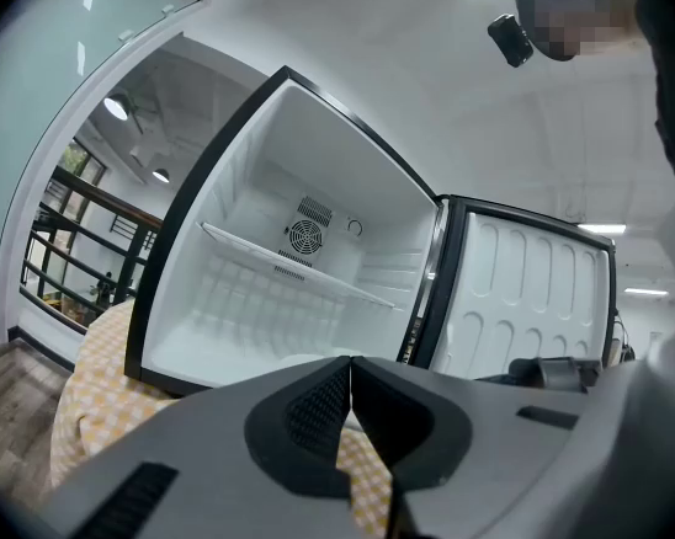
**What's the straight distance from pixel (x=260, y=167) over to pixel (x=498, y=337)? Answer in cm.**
I get 58.8 cm.

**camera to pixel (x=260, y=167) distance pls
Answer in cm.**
Maybe 37.8 cm.

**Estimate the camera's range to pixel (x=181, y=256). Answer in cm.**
Pixel (x=181, y=256) sits about 17.2 cm away.

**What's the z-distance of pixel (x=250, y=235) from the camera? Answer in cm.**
It's 38.3 cm away.

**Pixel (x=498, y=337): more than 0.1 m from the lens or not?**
yes

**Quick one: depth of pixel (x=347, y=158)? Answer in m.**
0.326 m or so.

